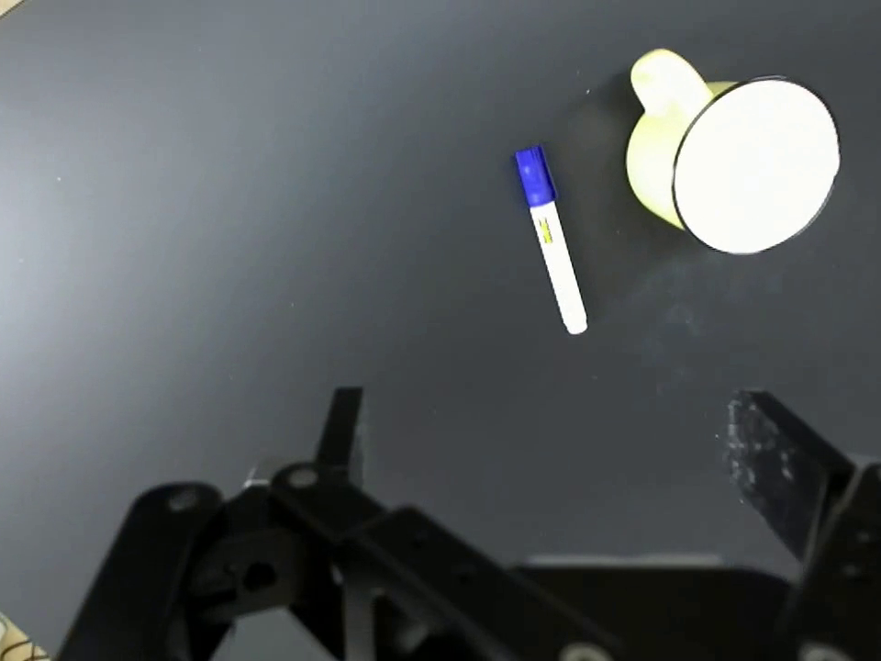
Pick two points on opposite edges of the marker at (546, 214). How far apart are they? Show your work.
Actual size ≈ 13.2 cm
Endpoints: (527, 149), (580, 333)
Size in pixels = √((580 − 527)² + (333 − 149)²) = 191 px
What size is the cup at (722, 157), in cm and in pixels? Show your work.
Actual size ≈ 11.5 cm
Endpoints: (632, 136), (833, 183)
Size in pixels = √((833 − 632)² + (183 − 136)²) = 206 px
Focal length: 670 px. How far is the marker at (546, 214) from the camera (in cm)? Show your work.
Distance = focal length × actual size ÷ size in pixels = 670 × 13.2 ÷ 191 = 46.3 cm
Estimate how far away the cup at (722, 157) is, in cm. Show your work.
Distance = focal length × actual size ÷ size in pixels = 670 × 11.5 ÷ 206 = 37.4 cm
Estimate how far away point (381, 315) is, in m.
0.468
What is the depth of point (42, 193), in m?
0.419
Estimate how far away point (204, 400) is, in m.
0.478
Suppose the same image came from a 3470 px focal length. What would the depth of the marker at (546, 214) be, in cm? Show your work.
Distance = focal length × actual size ÷ size in pixels = 3470 × 13.2 ÷ 191 = 239.8 cm
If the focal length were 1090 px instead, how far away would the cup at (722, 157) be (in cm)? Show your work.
Distance = focal length × actual size ÷ size in pixels = 1090 × 11.5 ÷ 206 = 60.8 cm
